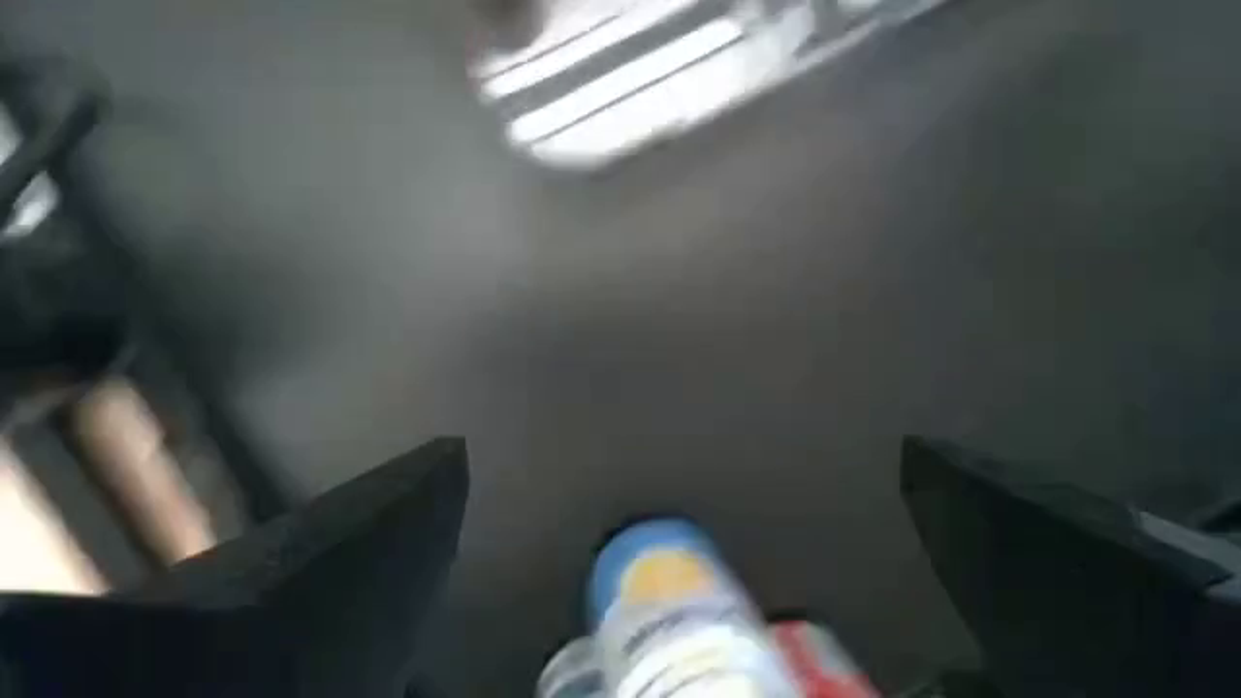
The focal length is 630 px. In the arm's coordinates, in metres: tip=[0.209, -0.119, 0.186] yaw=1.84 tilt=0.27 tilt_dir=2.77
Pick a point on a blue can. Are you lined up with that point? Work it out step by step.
Blue can: pixel (660, 590)
Where the gripper would land: (584, 343)
Gap right in the image ≈ 0.020 m
Gap up in the image ≈ -0.083 m
Image right, in the arm's axes = (cos(yaw), sin(yaw)) = (cos(1.84), sin(1.84)) = (-0.266, 0.964)
Image up, in the arm's axes = (-sin(yaw), cos(yaw)) = (-0.964, -0.266)
Move = gap right × image right + gap up × image up = 0.020 × (-0.266, 0.964) + (-0.083) × (-0.964, -0.266) = (0.075, 0.041) m
New position = tip + move = (0.209, -0.119) + (0.075, 0.041) = (0.284, -0.078) m
Length of the move = √(0.075² + 0.041²) = 0.085 m
Lined up (within 0.02 m)? 0.085 ≥ 0.02, so no
